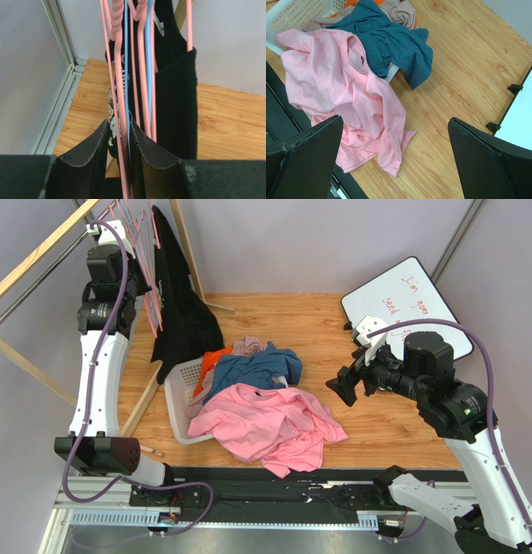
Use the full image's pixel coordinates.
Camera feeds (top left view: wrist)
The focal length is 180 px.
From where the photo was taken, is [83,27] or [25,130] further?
[83,27]

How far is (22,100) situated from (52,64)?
6.42 inches

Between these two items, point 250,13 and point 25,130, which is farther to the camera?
point 25,130

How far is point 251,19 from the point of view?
1.379 ft

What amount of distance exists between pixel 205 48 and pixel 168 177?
0.543 m

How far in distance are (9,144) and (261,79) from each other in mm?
751

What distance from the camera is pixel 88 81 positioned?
2.035 ft

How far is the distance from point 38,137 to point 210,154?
545 millimetres

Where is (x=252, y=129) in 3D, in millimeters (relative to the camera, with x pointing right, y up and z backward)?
(381, -96, -602)

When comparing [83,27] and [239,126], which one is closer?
[83,27]

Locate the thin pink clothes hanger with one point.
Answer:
[121,137]

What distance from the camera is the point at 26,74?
439mm

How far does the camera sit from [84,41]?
586 mm

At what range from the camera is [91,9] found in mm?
473

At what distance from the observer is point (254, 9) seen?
15.76 inches

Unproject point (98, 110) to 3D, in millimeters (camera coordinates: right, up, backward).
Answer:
(-114, -35, -578)

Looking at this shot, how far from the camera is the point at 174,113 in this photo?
0.601 ft

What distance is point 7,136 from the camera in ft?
1.374
